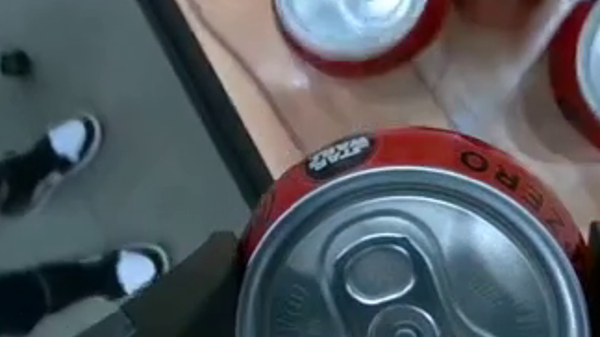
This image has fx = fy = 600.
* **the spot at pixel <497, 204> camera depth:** 3 inches
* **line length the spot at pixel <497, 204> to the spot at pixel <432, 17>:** 6 inches
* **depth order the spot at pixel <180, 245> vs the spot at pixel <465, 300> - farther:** The spot at pixel <180, 245>
